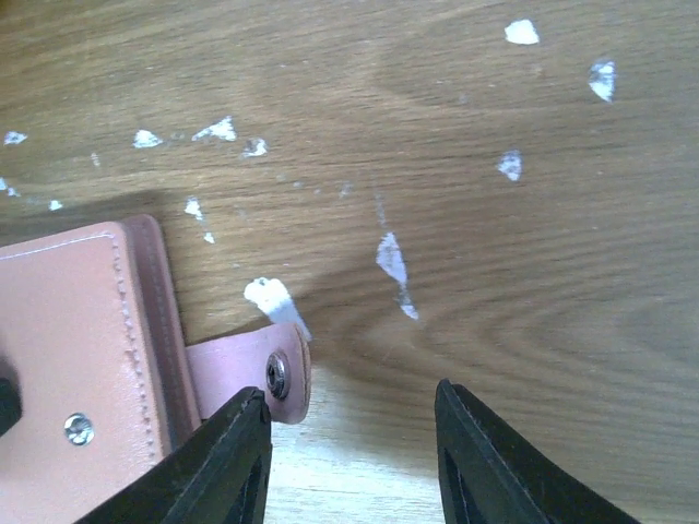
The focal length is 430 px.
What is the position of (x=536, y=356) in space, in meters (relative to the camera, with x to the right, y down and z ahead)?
(0.045, 0.022, 0.103)

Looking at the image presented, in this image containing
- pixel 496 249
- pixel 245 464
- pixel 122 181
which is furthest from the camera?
pixel 122 181

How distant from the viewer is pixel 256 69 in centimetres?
11.6

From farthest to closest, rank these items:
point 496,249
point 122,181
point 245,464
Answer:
point 122,181 → point 496,249 → point 245,464

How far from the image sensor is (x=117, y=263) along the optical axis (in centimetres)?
10.8

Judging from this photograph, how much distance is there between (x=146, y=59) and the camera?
0.406ft

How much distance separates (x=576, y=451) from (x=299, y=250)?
0.085 m

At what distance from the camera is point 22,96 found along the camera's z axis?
0.135 metres

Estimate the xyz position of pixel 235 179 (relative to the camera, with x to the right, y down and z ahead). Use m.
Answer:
(-0.032, -0.023, 0.119)

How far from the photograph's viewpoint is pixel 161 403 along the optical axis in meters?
0.110

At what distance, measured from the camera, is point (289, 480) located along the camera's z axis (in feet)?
0.392

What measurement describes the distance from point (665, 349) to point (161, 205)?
0.136 meters

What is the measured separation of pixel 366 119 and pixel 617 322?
78 millimetres

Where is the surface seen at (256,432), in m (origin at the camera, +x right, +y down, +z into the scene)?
(-0.020, 0.036, 0.091)

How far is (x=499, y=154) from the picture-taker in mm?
103

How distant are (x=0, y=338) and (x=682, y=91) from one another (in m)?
0.182

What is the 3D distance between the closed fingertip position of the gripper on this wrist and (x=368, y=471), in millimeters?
30

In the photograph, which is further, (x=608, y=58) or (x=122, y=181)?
(x=122, y=181)

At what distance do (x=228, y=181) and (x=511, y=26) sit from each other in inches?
3.23

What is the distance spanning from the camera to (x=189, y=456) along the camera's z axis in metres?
0.064

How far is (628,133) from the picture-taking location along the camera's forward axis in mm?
96

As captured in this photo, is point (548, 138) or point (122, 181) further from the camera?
point (122, 181)

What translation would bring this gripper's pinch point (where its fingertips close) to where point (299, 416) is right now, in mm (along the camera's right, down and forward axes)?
(-13, 5, 9)

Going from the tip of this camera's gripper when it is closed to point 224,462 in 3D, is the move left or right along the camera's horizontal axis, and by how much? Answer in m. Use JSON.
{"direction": "left", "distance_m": 0.021}

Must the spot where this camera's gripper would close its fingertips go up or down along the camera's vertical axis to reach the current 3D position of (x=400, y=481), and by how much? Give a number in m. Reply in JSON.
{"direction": "down", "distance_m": 0.025}

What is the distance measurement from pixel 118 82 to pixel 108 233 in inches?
2.00

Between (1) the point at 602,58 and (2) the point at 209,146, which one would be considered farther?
(2) the point at 209,146
